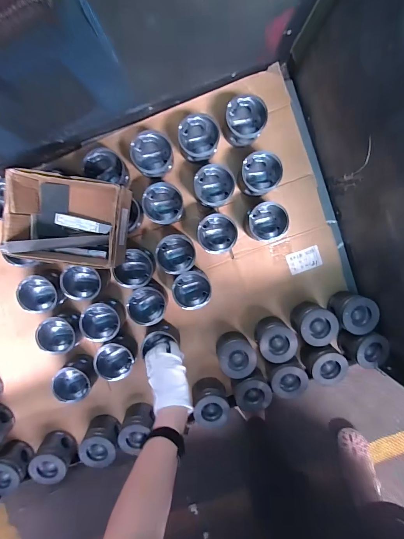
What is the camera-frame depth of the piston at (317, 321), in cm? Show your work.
Edges: (291, 323), (339, 323)
Actual span parallel to the image plane: about 11.4 cm
Apparent span = 339 - 291 = 48 px
Focal length: about 290 px
Depth = focal length * actual span / apparent span = 290 * 11.4 / 48 = 68.9 cm
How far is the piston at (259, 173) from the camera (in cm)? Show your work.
Edges: (261, 150), (261, 195)
Actual span parallel to the image plane: about 10.0 cm
Apparent span = 195 - 150 = 45 px
Depth = focal length * actual span / apparent span = 290 * 10.0 / 45 = 64.4 cm
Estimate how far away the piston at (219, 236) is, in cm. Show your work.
Edges: (217, 213), (217, 254)
Actual span parallel to the image plane: about 9.3 cm
Apparent span = 254 - 213 = 41 px
Depth = focal length * actual span / apparent span = 290 * 9.3 / 41 = 65.8 cm
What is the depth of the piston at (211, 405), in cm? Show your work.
Edges: (210, 377), (210, 428)
Actual span parallel to the image plane: about 12.4 cm
Apparent span = 428 - 377 = 51 px
Depth = focal length * actual span / apparent span = 290 * 12.4 / 51 = 70.5 cm
